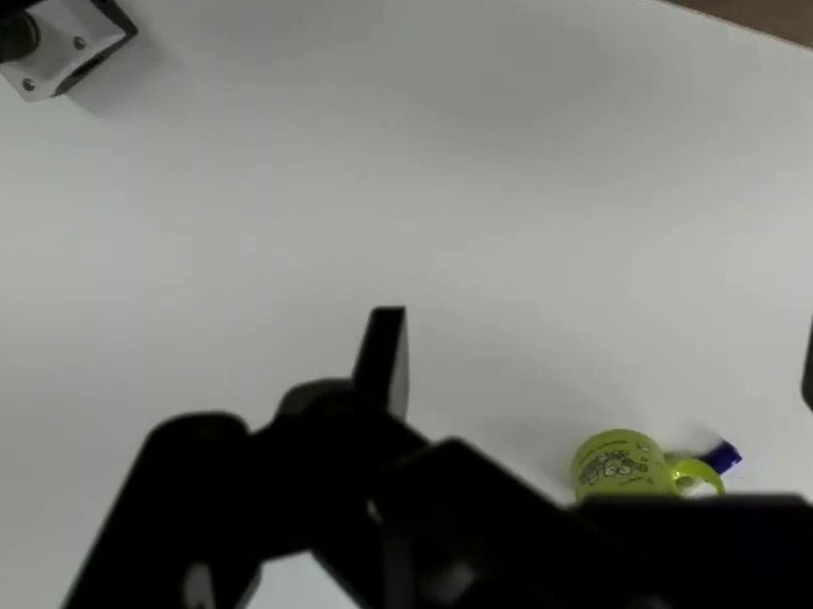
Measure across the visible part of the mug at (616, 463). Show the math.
Real span: about 11.2 cm
Edge pixels: (571, 465), (701, 461)
Span in the image = sqrt((701 - 571)^2 + (465 - 461)^2) = 130 px
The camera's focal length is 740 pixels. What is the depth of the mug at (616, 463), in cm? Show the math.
Depth = focal length * real span / span in the image = 740 * 11.2 / 130 = 63.8 cm
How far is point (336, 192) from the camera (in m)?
0.59
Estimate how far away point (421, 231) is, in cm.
59.6
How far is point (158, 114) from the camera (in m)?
0.57
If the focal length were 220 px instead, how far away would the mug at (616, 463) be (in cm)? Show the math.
Depth = focal length * real span / span in the image = 220 * 11.2 / 130 = 19.0 cm
